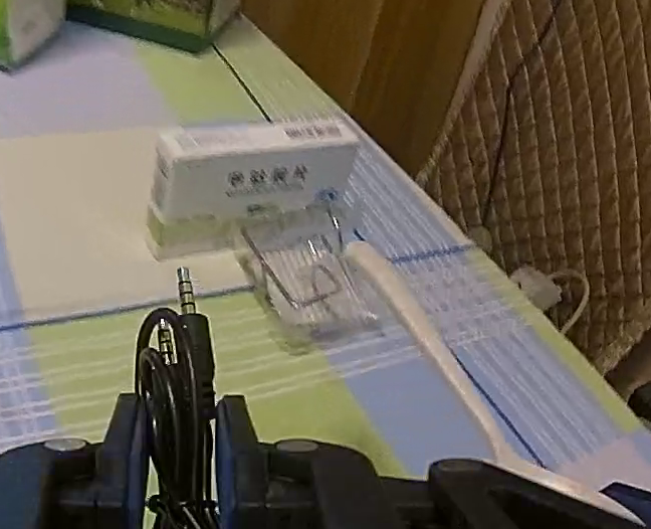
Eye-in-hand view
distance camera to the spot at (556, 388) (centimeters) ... 43.0
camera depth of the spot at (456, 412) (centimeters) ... 39.5
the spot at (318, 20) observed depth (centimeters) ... 91.2
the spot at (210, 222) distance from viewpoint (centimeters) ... 42.3
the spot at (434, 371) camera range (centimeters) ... 41.6
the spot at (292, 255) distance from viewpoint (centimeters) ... 42.3
